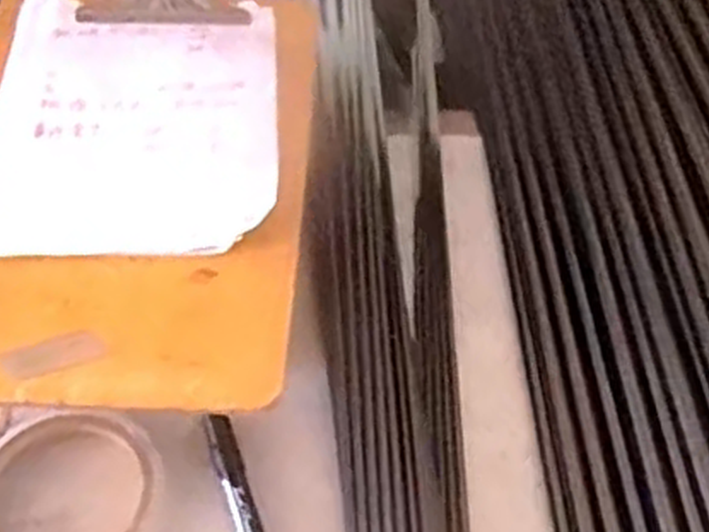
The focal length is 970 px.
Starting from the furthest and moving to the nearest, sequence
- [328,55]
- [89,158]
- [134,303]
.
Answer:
[328,55] > [89,158] > [134,303]

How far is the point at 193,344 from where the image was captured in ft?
1.460

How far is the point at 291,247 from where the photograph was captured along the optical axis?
1.555 ft

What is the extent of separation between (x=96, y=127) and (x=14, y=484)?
19.1cm

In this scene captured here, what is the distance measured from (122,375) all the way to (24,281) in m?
0.076

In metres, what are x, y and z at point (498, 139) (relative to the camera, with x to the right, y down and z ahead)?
(0.100, -0.088, 0.671)

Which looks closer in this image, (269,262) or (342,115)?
(269,262)

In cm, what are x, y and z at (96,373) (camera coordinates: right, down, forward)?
(-11.3, 4.7, 43.3)

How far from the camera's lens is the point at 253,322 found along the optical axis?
45.0cm

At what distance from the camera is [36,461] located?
51.4cm

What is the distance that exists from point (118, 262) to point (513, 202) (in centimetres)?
27.2

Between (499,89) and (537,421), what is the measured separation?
0.869 ft

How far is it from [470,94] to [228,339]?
1.088 feet

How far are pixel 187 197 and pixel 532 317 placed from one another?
222 millimetres

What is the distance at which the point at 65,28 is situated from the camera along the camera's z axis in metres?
0.574

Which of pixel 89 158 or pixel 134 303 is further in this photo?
pixel 89 158

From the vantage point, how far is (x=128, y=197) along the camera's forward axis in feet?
1.623

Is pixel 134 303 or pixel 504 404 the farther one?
pixel 504 404

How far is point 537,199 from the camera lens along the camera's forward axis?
0.632 m

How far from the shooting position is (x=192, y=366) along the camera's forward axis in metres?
0.438

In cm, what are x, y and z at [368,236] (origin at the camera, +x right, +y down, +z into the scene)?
(0.8, -1.7, 58.1)

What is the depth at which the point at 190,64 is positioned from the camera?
552 millimetres

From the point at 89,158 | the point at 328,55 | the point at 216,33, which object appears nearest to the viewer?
the point at 89,158
